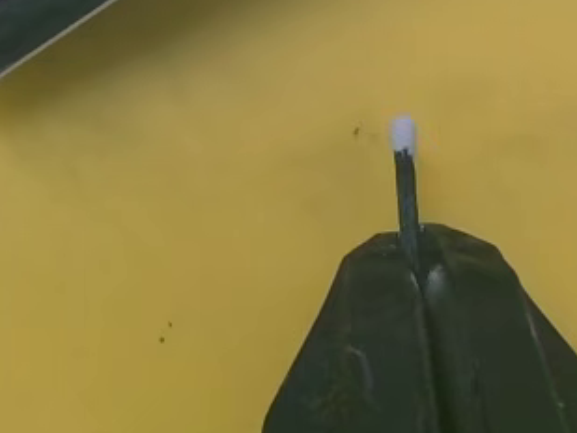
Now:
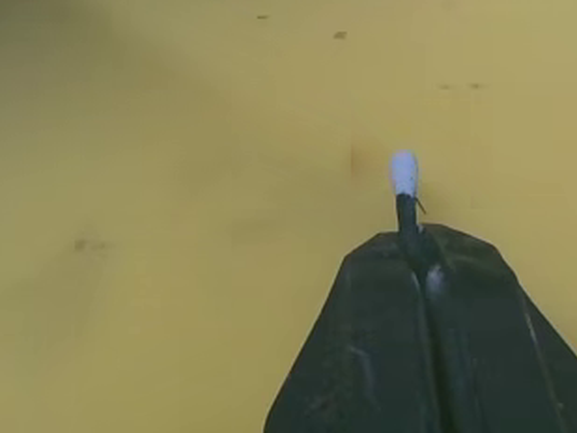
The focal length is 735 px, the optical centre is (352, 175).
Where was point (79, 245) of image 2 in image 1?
[353, 132]
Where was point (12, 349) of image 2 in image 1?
[290, 209]
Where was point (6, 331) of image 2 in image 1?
[285, 193]
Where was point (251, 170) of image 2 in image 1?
[518, 94]
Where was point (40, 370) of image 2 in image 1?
[317, 231]
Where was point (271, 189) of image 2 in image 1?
[539, 112]
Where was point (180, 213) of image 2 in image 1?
[450, 120]
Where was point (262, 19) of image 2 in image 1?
out of view
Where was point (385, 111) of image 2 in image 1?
out of view
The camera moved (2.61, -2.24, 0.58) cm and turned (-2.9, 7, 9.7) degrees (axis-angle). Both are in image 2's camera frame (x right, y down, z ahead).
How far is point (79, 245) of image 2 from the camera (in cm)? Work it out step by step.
In image 1: (353, 132)
Lens distortion: small
Without the rotation = (353, 132) rotated by (2.9, -7, -9.7) degrees = (252, 102)
Parallax in x = 252 - 79 = 173 px
Pixels from centre = 252 - 352 = -100 px
Depth = (focal length × move right - pixels from centre × move ahead) / parallax = (735 × 2.61 - (-100) × 0.58) / 173 = (1918.35 - (-58)) / 173 = 1976.35 / 173 = 11.4 cm
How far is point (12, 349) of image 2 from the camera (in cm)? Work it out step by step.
In image 1: (290, 209)
Lens distortion: small
Without the rotation = (290, 209) rotated by (2.9, -7, -9.7) degrees = (202, 190)
Parallax in x = 202 - 12 = 190 px
Pixels from centre = 202 - 352 = -150 px
Depth = (focal length × move right - pixels from centre × move ahead) / parallax = (735 × 2.61 - (-150) × 0.58) / 190 = (1918.35 - (-87)) / 190 = 2005.35 / 190 = 10.6 cm
